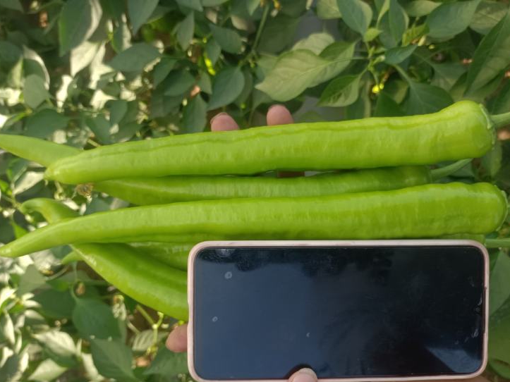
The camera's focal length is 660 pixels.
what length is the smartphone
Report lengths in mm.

173 millimetres.

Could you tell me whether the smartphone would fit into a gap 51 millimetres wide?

No.

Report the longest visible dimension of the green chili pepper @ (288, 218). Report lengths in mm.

276 millimetres.

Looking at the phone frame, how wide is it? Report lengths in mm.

79 millimetres.

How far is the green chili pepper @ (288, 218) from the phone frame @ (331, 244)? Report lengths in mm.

31 millimetres.

